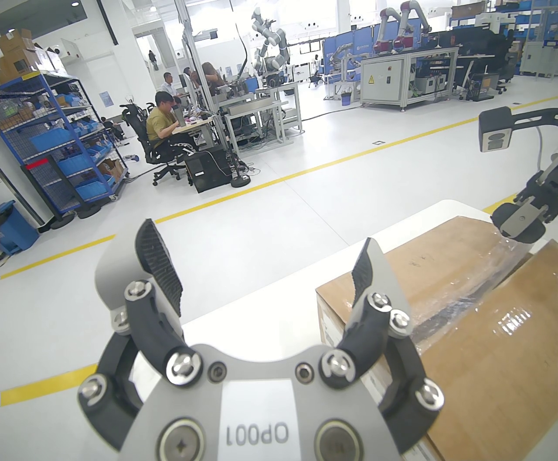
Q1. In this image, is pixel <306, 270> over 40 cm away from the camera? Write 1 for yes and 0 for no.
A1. 1

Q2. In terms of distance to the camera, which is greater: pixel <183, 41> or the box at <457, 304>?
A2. pixel <183, 41>

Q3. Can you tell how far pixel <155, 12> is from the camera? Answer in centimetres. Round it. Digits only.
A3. 466

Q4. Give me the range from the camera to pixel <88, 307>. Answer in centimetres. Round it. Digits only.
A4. 142

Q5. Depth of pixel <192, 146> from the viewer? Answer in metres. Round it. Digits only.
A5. 3.05

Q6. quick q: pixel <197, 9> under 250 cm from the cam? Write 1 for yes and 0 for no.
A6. 0

